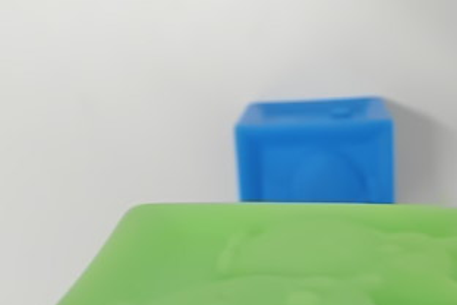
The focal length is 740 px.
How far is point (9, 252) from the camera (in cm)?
31.6
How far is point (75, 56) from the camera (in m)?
0.293
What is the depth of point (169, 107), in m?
0.299
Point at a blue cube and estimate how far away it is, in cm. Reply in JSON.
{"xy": [309, 150], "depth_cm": 25.3}
